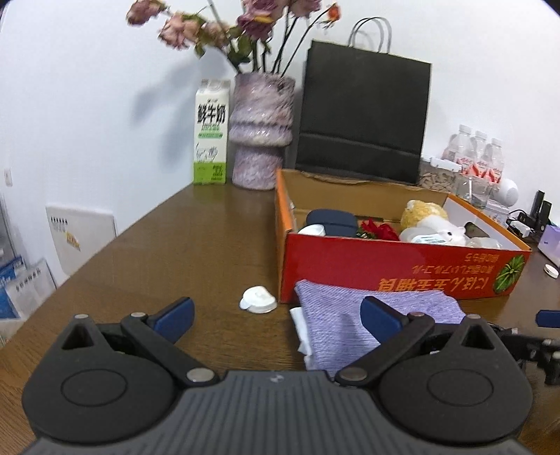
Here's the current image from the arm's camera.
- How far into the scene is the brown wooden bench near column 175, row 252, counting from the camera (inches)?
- 11.7 in
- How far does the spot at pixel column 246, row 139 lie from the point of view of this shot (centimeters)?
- 48.8 cm
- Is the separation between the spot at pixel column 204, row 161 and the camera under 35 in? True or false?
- true
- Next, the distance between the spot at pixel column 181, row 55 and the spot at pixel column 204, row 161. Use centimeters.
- 32.2 cm
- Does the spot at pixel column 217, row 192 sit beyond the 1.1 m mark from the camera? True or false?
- false
